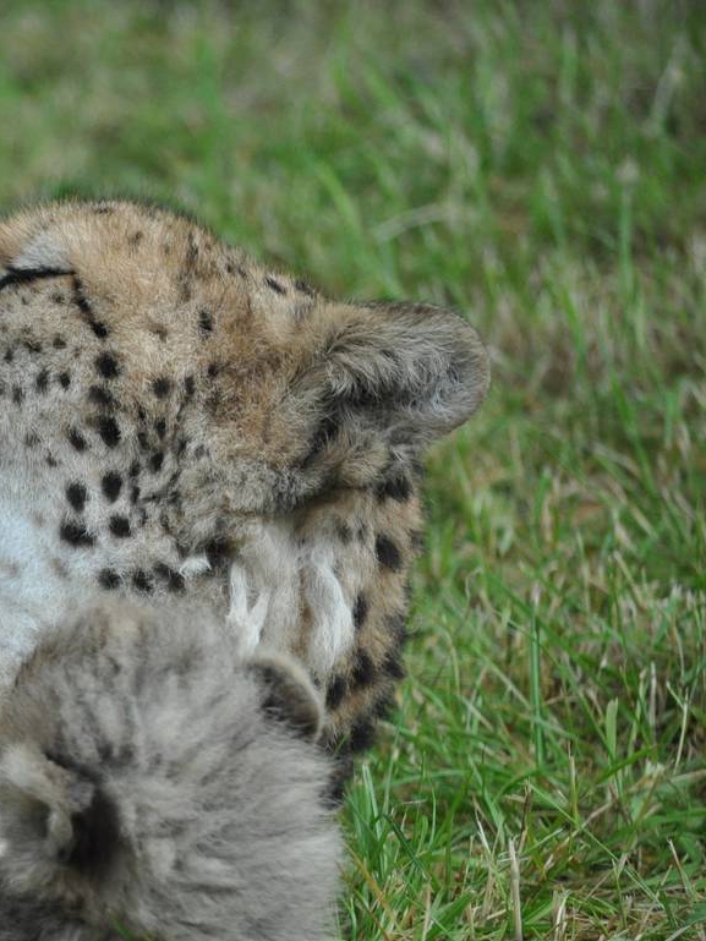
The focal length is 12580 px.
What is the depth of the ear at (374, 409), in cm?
483.0
